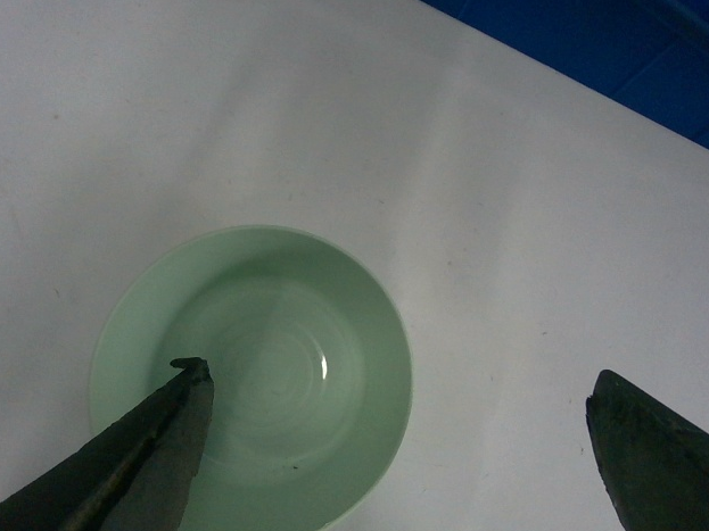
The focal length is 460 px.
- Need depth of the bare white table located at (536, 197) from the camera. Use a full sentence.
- The distance between the lens and the bare white table located at (536, 197) is 0.254 m.
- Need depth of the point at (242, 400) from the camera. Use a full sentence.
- The distance between the lens and the point at (242, 400) is 0.199 m.
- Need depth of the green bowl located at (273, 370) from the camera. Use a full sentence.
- The distance between the lens and the green bowl located at (273, 370) is 0.206 m.
